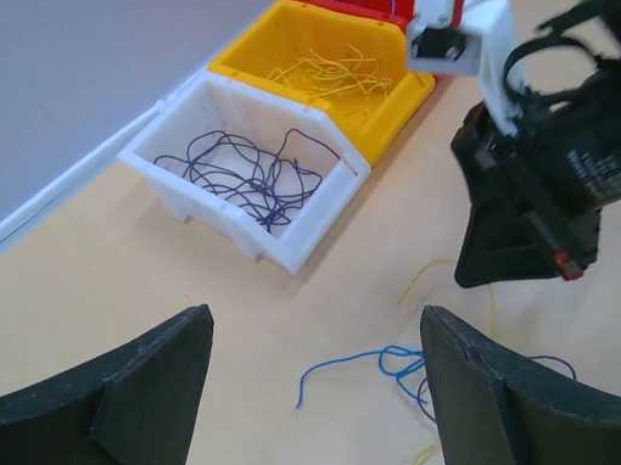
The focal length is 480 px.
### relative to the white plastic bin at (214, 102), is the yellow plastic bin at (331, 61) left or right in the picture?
Right

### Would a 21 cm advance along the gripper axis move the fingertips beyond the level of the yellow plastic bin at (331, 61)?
No

